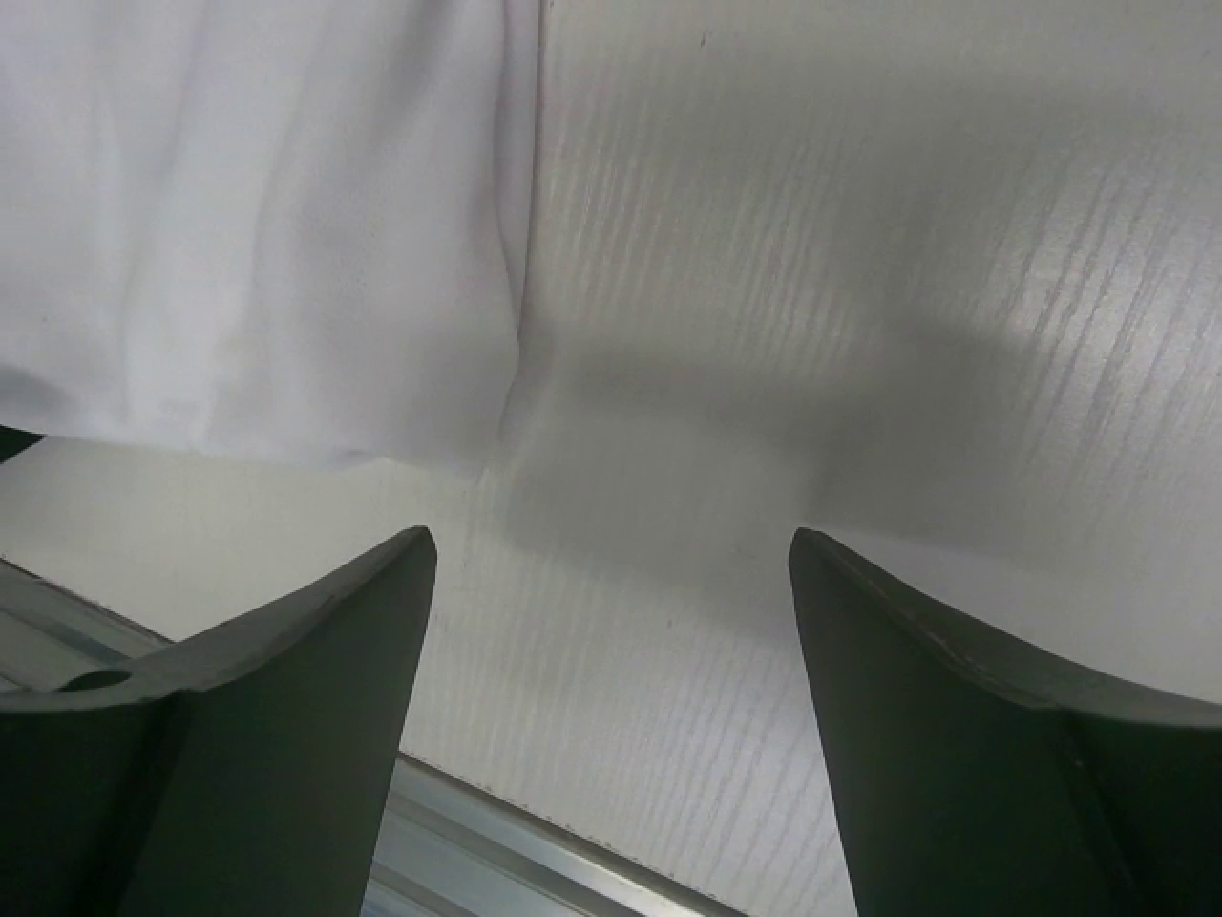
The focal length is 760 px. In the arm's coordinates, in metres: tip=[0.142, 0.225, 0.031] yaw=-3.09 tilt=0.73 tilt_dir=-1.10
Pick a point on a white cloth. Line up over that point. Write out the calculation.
White cloth: pixel (264, 214)
Going straight down, the gripper lands at: (662, 507)
Offset right in the image ≈ -0.093 m
Offset up in the image ≈ 0.068 m
Image right, in the arm's axes = (cos(yaw), sin(yaw)) = (cos(-3.09), sin(-3.09)) = (-0.999, -0.052)
Image up, in the arm's axes = (-sin(yaw), cos(yaw)) = (0.052, -0.999)
Move = offset right × image right + offset up × image up = -0.093 × (-0.999, -0.052) + 0.068 × (0.052, -0.999) = (0.096, -0.063) m
New position = tip + move = (0.142, 0.225) + (0.096, -0.063) = (0.238, 0.162) m
Length of the move = √(0.096² + (-0.063)²) = 0.115 m
Lined up already (within 0.02 m)? 0.115 ≥ 0.02, so no
